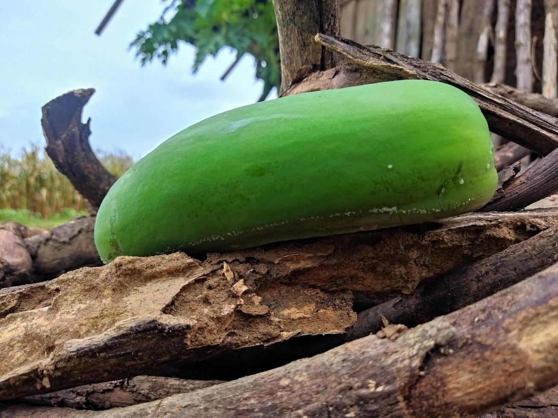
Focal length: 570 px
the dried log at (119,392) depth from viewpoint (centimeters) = 43.1
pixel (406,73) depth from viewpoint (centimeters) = 46.9
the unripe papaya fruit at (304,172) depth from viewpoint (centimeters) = 37.5
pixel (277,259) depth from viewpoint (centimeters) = 40.4
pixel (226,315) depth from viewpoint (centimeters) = 37.8
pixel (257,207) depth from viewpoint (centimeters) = 37.8
